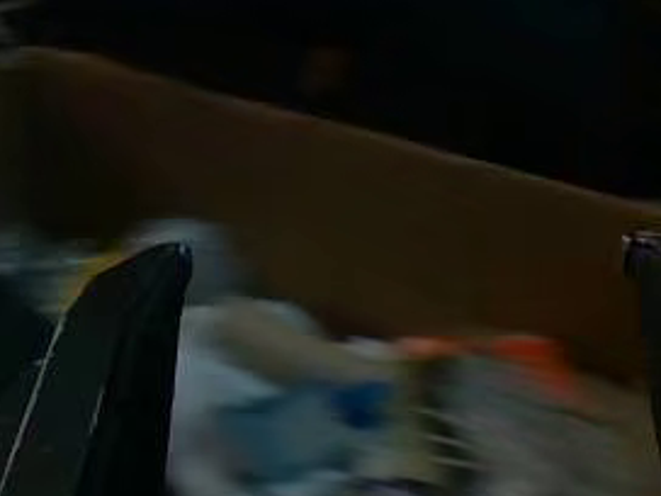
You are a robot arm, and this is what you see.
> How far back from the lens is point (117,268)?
9.8 cm from the camera.
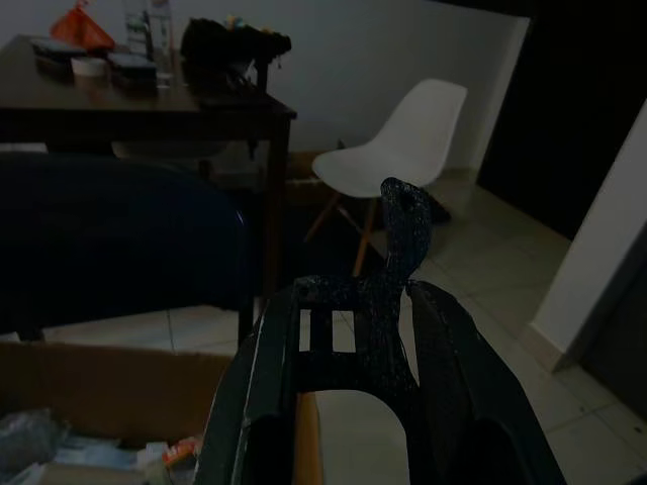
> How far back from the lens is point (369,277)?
10.8 cm from the camera.
